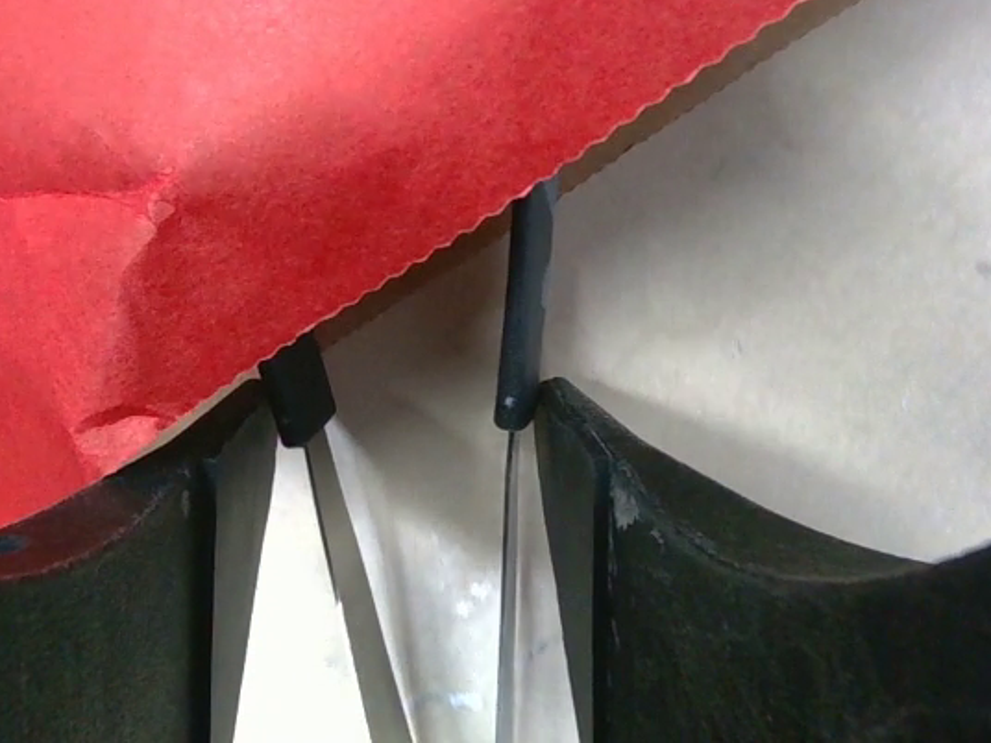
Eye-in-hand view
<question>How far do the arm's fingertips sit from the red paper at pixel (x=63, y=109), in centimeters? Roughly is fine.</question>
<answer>9 centimeters</answer>
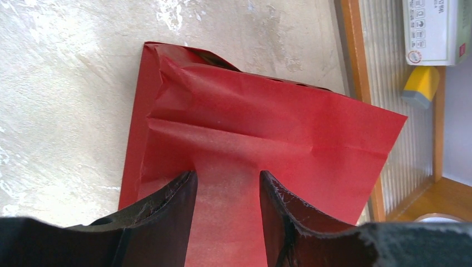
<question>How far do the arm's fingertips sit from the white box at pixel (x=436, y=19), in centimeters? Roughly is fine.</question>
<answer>29 centimeters</answer>
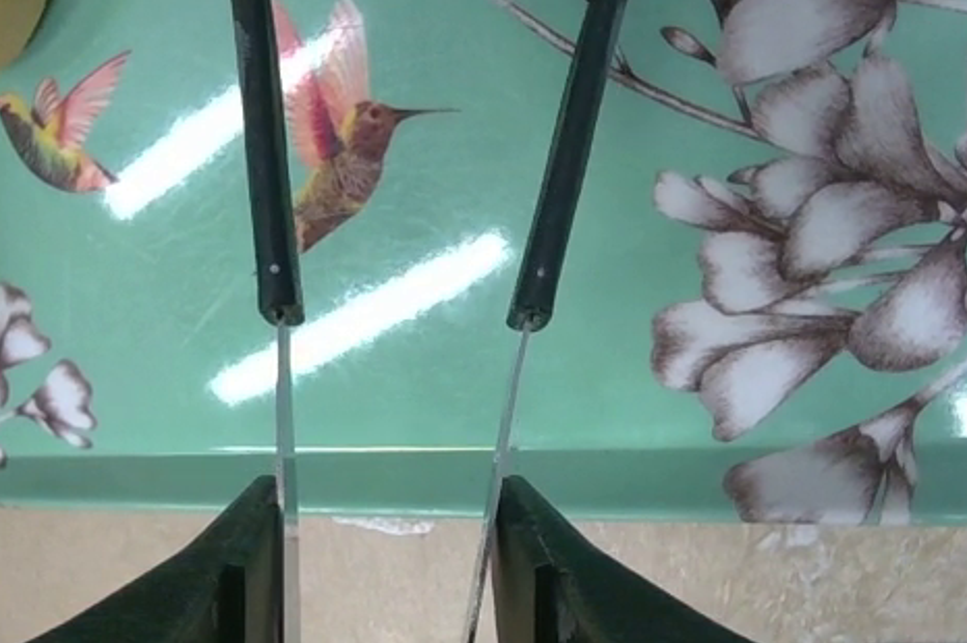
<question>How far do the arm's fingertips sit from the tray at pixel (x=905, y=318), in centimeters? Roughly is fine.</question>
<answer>11 centimeters</answer>
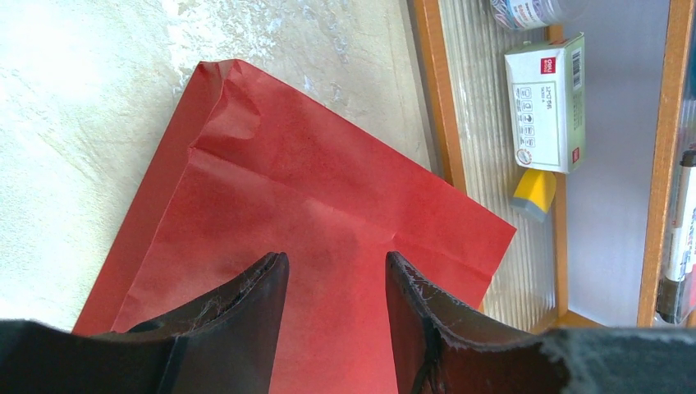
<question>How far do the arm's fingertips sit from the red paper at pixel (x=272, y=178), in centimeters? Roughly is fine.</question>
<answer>5 centimeters</answer>
